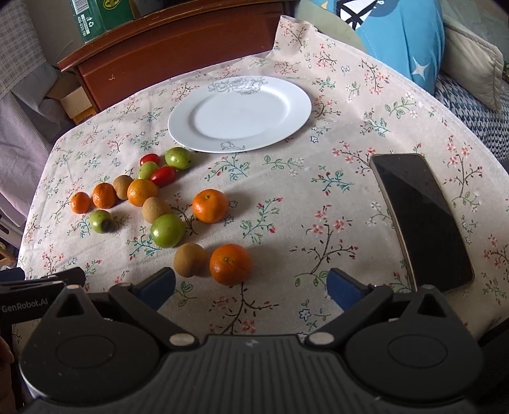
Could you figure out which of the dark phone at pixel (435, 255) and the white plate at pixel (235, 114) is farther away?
white plate
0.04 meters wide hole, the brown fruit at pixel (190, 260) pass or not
yes
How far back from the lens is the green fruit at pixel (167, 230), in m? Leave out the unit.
0.198
